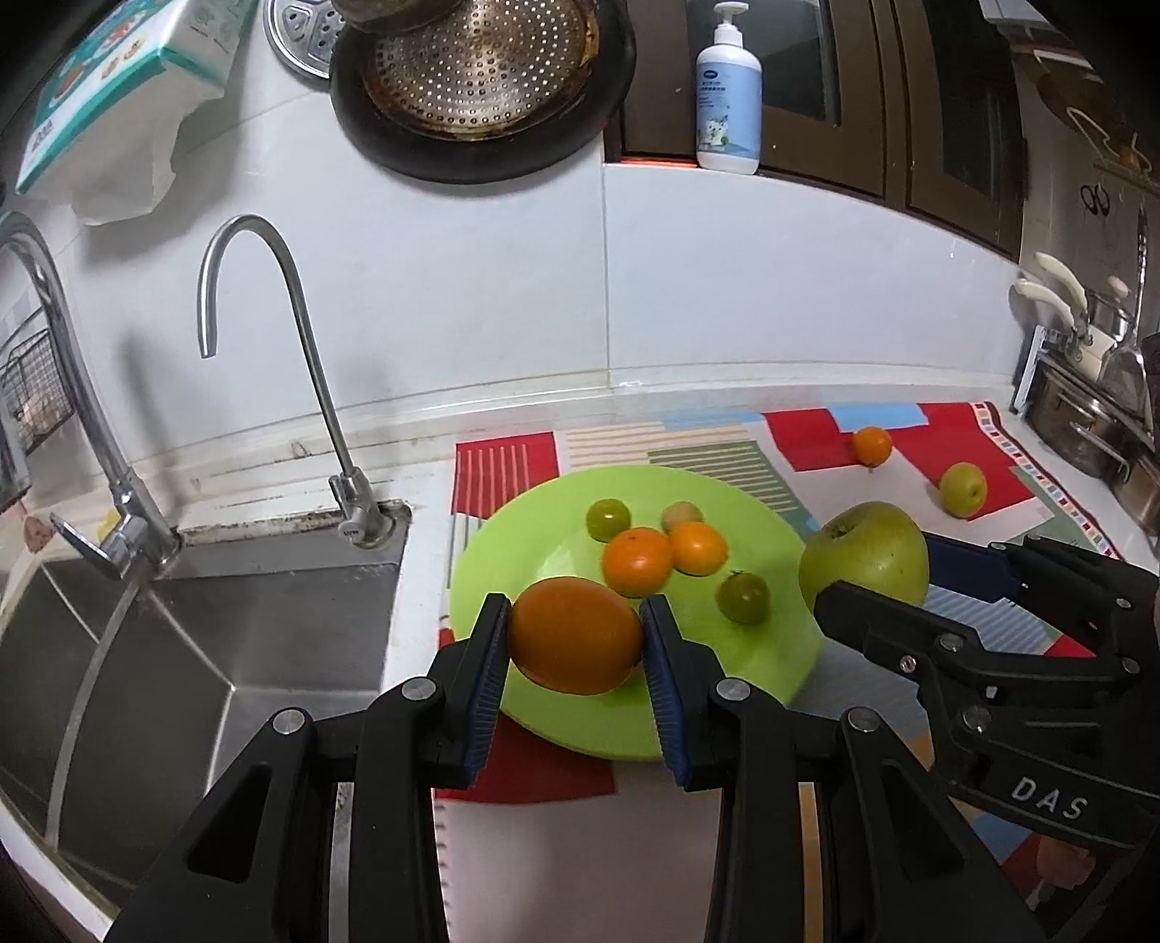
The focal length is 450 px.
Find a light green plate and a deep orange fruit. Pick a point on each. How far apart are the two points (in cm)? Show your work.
Light green plate: at (537, 538), depth ~ 29.7 cm
Deep orange fruit: at (698, 545), depth ~ 25.8 cm
Gap across the image ~ 9.9 cm
Depth gap = 29.7 - 25.8 = 3.9 cm
Total distance = sqrt(gap across the image**2 + depth gap**2) = sqrt(9.9**2 + 3.9**2) = 10.6 cm
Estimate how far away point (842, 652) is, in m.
0.218
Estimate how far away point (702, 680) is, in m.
0.084
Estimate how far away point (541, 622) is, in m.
0.106
